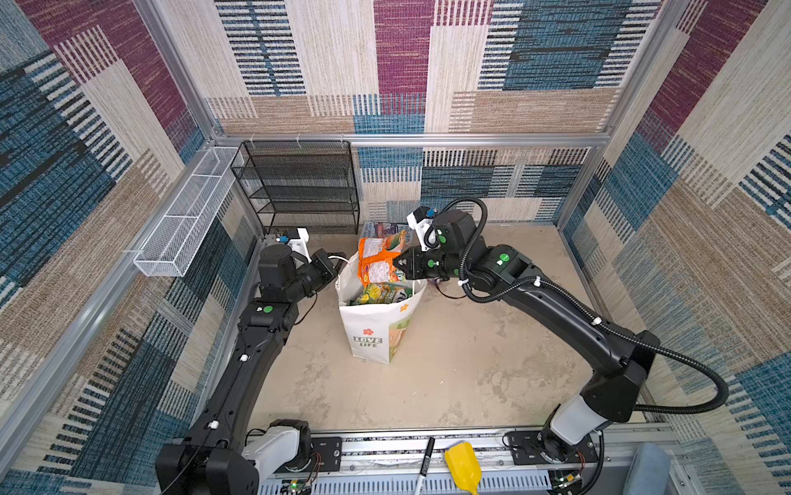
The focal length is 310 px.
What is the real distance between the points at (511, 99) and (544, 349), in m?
0.735
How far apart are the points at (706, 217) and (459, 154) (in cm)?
65.1
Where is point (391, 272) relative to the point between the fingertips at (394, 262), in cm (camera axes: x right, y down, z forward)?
-0.8, 2.4, 0.1
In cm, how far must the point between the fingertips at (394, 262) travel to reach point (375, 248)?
6.6
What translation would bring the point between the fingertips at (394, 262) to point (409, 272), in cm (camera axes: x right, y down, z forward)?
3.2, 1.9, -9.7
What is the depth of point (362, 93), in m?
0.879
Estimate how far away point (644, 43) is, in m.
0.809
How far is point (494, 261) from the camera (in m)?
0.507
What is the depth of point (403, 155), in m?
1.054
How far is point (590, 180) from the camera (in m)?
1.099
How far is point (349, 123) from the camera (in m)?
0.950
